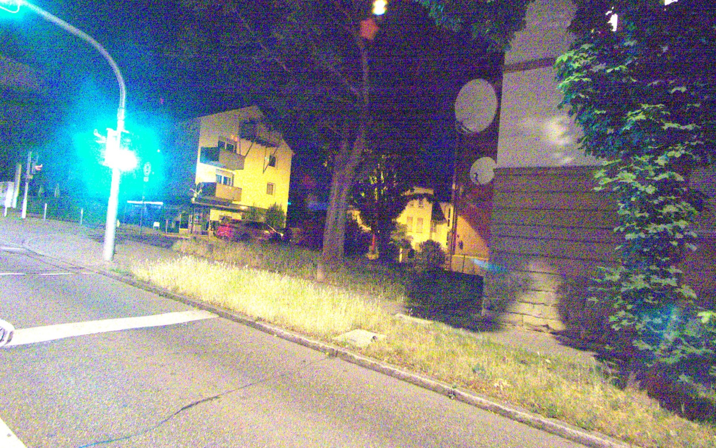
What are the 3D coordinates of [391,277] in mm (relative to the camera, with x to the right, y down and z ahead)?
(1010, 1298, 11544)

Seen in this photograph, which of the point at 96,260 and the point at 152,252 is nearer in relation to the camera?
the point at 96,260

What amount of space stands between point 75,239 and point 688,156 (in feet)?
53.3

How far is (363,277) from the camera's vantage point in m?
10.7

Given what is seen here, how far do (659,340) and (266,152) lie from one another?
115 ft

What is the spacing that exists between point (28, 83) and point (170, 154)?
11946mm

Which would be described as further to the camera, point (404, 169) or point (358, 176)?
point (404, 169)

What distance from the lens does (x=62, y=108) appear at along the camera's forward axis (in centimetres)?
2280

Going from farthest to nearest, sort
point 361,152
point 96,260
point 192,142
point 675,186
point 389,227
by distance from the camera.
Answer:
point 192,142 → point 389,227 → point 361,152 → point 96,260 → point 675,186

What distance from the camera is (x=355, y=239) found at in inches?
852

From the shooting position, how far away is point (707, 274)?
223 inches

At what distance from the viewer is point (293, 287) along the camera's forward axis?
7588 millimetres

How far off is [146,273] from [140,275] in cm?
21

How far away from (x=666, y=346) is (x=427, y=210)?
39.3 m

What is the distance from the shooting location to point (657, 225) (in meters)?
3.83

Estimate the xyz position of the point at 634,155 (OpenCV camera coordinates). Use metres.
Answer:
(3.07, -0.85, 4.11)

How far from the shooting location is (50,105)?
21804 millimetres

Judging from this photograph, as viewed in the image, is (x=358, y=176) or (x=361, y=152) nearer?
(x=361, y=152)

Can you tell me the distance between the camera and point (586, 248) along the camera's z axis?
649 centimetres

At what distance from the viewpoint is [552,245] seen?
675 centimetres

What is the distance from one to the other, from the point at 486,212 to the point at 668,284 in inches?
671

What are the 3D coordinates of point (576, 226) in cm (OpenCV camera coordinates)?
(387, -13, 658)

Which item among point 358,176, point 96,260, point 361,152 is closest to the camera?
point 96,260
